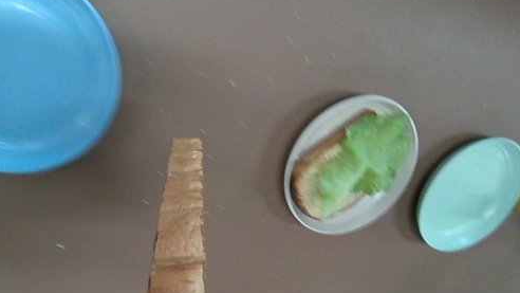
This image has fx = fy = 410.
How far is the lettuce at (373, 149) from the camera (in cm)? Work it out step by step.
Actual span ≈ 14.9 cm
Endpoints: (335, 211), (395, 116)
Span in the image = √((395 - 335)² + (211 - 116)²) = 112 px
Distance = focal length · actual span / span in the image = 410 · 14.9 / 112 = 54.5 cm
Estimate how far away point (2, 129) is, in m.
0.410
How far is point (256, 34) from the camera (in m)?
0.453
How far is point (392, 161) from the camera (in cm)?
55.6
